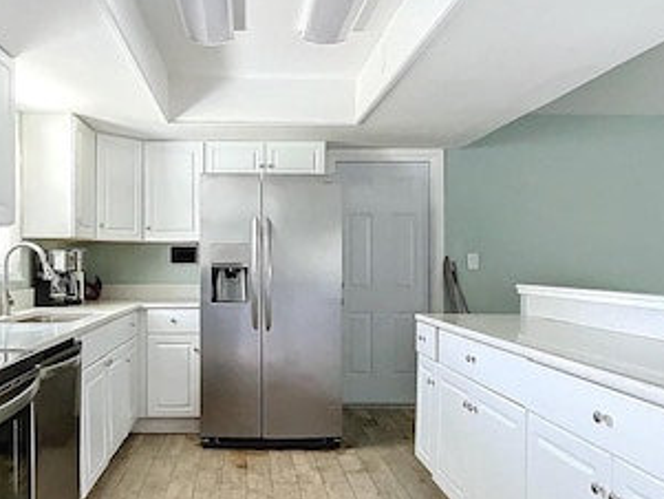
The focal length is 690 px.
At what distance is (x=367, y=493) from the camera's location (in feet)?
11.5

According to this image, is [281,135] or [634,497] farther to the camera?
[281,135]

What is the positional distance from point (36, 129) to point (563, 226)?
13.0 feet

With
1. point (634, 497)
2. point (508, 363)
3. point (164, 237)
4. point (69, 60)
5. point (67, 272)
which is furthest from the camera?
point (164, 237)

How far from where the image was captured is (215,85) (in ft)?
14.0

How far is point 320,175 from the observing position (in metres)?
4.52

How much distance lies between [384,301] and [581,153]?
6.35 feet

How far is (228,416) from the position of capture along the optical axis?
427cm

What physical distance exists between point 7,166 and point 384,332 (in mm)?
3366

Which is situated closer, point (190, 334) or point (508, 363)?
point (508, 363)

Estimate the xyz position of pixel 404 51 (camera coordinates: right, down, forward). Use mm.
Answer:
(303, -861, 3069)

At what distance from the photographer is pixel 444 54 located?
2892 mm

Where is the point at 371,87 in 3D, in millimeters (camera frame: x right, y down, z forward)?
(204, -905, 3907)

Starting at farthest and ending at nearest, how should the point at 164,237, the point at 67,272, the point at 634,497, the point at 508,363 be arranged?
the point at 164,237 → the point at 67,272 → the point at 508,363 → the point at 634,497

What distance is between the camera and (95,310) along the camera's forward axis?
388cm

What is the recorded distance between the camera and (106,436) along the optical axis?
3416mm

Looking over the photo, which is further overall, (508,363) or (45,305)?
(45,305)

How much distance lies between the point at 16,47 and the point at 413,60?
165cm

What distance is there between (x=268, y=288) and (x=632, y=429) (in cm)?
287

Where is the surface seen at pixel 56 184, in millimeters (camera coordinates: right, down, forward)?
(-1690, -397, 4041)

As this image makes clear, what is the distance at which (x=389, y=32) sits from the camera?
136 inches

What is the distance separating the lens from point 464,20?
8.24 feet

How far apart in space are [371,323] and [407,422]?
0.83m
